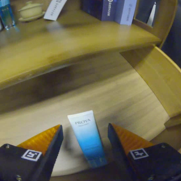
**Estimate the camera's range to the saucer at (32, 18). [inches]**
Approx. 8.1 in

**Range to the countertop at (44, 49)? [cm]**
Approx. 13.7 cm

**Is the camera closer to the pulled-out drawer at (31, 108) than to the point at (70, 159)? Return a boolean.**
False

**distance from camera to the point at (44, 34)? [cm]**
Approx. 16.4 cm

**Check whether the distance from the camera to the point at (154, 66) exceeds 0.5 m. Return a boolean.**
False

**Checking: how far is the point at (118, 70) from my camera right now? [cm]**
Approx. 26.6 cm

